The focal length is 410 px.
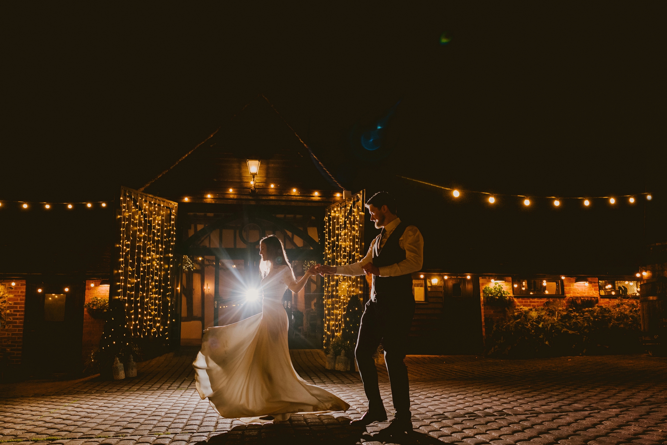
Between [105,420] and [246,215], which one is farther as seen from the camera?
[246,215]

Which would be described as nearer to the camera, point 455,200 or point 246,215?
point 246,215

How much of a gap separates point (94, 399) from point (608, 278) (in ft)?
48.8

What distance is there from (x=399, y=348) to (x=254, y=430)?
4.58ft

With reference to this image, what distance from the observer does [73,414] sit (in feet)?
14.4

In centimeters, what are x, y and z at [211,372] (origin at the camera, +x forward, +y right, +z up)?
(388, -114, -140)

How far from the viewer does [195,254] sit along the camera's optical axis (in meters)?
10.6

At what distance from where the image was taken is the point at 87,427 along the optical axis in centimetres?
373

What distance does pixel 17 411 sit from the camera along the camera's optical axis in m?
4.63

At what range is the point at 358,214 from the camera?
27.9 ft

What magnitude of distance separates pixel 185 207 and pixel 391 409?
323 inches

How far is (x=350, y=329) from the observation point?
305 inches

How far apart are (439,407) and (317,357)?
5671 millimetres

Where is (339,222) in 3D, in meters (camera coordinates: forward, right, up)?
(9.84, 0.13, 0.01)

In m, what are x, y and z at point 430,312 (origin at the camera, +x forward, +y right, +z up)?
(12.92, 3.02, -2.81)

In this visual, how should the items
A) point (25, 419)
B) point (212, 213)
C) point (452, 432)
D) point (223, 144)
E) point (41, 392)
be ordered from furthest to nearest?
point (212, 213) > point (223, 144) > point (41, 392) > point (25, 419) > point (452, 432)

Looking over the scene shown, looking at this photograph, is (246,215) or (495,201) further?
(495,201)

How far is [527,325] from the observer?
1152 cm

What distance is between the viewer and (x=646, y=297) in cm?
1107

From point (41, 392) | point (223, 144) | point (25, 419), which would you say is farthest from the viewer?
point (223, 144)

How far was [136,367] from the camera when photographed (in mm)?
7324

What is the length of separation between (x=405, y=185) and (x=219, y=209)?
5882 mm

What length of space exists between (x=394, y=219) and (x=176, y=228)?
8033 millimetres
